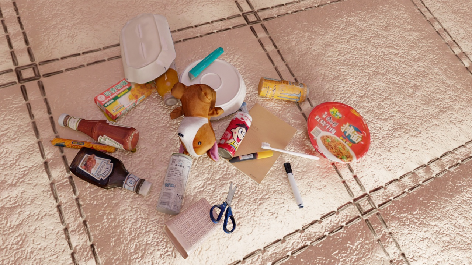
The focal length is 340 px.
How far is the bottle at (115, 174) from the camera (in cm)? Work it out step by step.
Edge pixels: (74, 157), (149, 192)
Physical span ≈ 20.2 cm
Apparent span = √((149 − 74)² + (192 − 157)²) = 83 px
Distance from the camera = focal length × physical span ÷ apparent span = 340 × 20.2 ÷ 83 = 82.7 cm
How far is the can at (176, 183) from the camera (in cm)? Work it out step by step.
Edge pixels: (182, 153), (167, 214)
Physical span ≈ 15.5 cm
Apparent span = √((182 − 167)² + (214 − 153)²) = 63 px
Distance from the camera = focal length × physical span ÷ apparent span = 340 × 15.5 ÷ 63 = 83.7 cm
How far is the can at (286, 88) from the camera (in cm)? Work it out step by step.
Edge pixels: (258, 86), (307, 93)
Physical span ≈ 15.1 cm
Apparent span = √((307 − 258)² + (93 − 86)²) = 49 px
Distance from the camera = focal length × physical span ÷ apparent span = 340 × 15.1 ÷ 49 = 104.8 cm
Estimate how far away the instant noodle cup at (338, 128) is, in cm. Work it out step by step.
Edge pixels: (307, 132), (370, 133)
Physical span ≈ 18.1 cm
Apparent span = √((370 − 307)² + (133 − 132)²) = 63 px
Distance from the camera = focal length × physical span ÷ apparent span = 340 × 18.1 ÷ 63 = 97.7 cm
